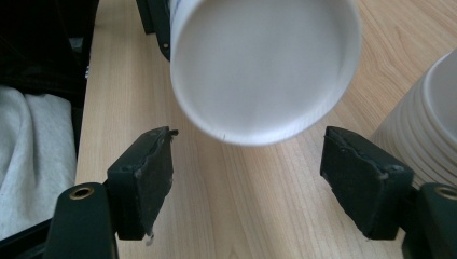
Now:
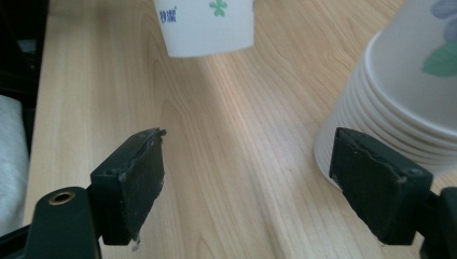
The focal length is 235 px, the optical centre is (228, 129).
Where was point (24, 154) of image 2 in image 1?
[72, 155]
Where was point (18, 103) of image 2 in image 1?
[69, 103]
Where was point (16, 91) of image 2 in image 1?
[66, 92]
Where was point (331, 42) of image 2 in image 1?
[375, 53]
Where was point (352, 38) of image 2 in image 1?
[400, 49]
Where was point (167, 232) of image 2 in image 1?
[200, 242]
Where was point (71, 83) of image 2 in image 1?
[114, 88]
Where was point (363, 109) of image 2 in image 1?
[417, 140]
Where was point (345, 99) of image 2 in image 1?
[394, 125]
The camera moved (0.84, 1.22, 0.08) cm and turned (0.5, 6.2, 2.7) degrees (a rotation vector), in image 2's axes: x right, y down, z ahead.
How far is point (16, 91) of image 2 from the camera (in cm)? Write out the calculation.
Same point in image 1: (66, 92)
Lens distortion: small
Without the rotation = (66, 92) rotated by (-0.5, -6.2, -2.7) degrees = (24, 100)
Shift in y = 100 - 91 = 9 px, too small to triangulate
Depth ≈ 29.2 cm
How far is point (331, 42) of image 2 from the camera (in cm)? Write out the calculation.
Same point in image 1: (375, 53)
Lens distortion: small
Without the rotation = (375, 53) rotated by (-0.5, -6.2, -2.7) degrees = (338, 54)
Shift in y = 54 - 42 = 12 px
Pixels from centre = 54 - 129 = -75 px
Depth = (focal length * move down - pixels from centre * move ahead) / shift = (235 * 1.22 - (-75) * 0.08) / 12 = (286.7 - (-6)) / 12 = 292.7 / 12 = 24.4 cm
